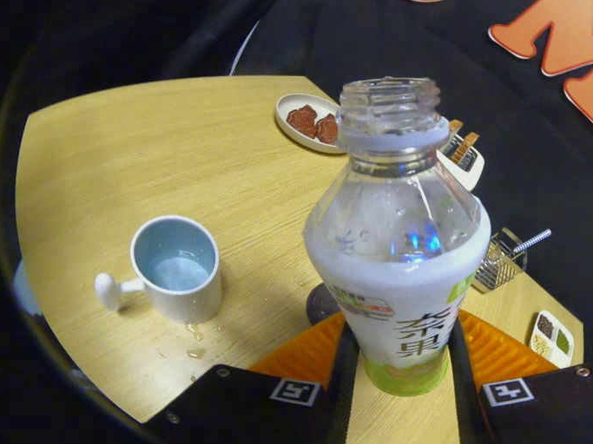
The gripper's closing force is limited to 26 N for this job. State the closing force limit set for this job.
26 N
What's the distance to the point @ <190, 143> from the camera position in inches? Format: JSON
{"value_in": 18.2}
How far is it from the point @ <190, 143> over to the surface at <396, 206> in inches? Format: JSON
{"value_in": 18.6}
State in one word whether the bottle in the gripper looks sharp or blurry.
Sharp
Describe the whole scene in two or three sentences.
A gripper with orange pads holds an open, mostly clear plastic bottle with a white and green label above a light wood table. A white mug with a pale blue inside stands to the left, with a few drops of liquid spilled near it. Small dishes and a metal mesh object sit toward the back and right, against a dark background.
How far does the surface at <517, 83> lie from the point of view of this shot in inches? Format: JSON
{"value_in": 14.8}
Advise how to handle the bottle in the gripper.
Keep it upright and grip it gently, since it has no cap and its plastic could be squeezed out of shape.
